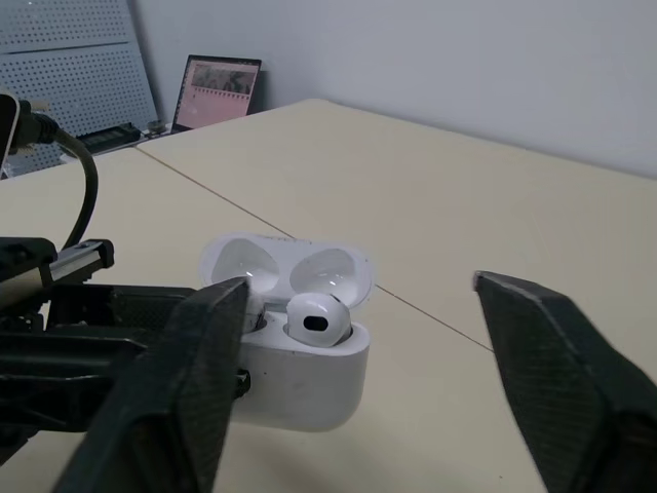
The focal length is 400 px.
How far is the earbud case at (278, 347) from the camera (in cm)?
10.8
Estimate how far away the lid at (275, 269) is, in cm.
11.1
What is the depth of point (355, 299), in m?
0.10
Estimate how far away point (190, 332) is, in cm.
6.8
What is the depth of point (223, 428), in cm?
7.6
